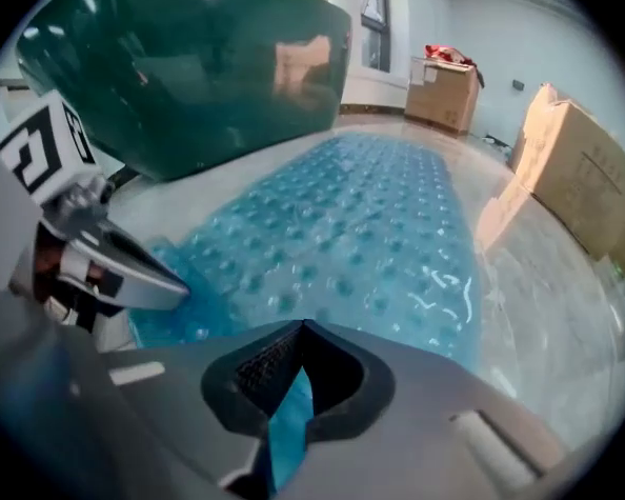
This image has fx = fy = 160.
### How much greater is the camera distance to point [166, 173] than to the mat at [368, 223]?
Approximately 10 cm

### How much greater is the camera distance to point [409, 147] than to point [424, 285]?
Approximately 31 cm

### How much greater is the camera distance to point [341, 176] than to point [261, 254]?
Approximately 12 cm

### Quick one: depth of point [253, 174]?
Approximately 34 cm

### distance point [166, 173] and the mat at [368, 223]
Approximately 53 cm

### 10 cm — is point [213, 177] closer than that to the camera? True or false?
False

